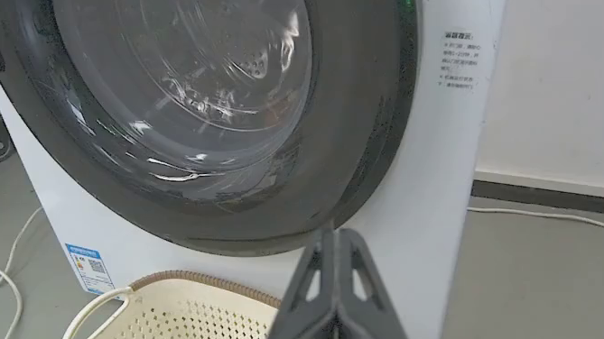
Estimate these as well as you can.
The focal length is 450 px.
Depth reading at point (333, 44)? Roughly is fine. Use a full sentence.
The range from the camera to point (333, 44) is 38 cm.

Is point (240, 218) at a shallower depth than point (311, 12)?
no

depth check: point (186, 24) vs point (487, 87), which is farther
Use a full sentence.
Of point (186, 24) and point (487, 87), the more remote from the camera is point (186, 24).

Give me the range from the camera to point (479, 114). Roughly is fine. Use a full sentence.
The camera sees point (479, 114) at a depth of 39 cm.

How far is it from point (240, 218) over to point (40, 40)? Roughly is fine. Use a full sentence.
Point (240, 218) and point (40, 40) sit about 30 cm from each other.

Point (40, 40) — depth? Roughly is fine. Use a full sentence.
The distance between the lens and point (40, 40) is 52 cm.

